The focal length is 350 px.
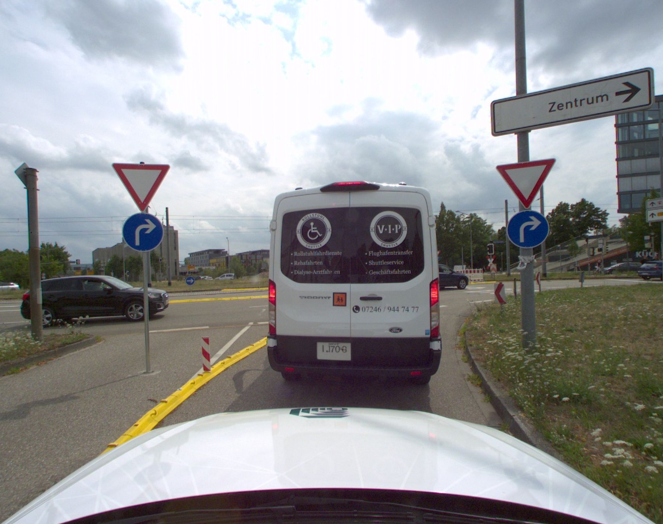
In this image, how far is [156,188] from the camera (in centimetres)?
545

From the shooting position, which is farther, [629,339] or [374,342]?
[629,339]

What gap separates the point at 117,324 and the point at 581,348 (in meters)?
11.7

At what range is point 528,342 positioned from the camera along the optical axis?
194 inches

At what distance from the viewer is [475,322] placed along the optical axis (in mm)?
8406

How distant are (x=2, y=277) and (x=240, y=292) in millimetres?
77570

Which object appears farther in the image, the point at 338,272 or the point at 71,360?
the point at 71,360

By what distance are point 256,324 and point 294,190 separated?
21.9 ft

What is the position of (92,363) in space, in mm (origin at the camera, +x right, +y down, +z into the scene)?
(-4116, 1708, 5809)

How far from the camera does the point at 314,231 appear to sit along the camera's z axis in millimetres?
4056

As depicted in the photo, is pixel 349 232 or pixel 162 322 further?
pixel 162 322

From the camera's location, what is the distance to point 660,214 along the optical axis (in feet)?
66.4

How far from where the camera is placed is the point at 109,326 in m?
10.1

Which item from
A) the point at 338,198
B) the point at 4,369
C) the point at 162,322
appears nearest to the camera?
the point at 338,198

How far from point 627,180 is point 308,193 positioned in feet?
261

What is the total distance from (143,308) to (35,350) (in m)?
4.87

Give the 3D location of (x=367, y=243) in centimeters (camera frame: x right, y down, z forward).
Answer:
(39, -20, 395)

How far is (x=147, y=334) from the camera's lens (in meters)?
8.65

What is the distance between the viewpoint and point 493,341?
19.0 ft

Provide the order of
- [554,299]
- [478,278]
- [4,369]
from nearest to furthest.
[4,369]
[554,299]
[478,278]

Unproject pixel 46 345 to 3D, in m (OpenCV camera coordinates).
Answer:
(-5.58, 1.60, 6.59)

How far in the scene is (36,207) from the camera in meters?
7.33

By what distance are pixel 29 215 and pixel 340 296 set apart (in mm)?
7455
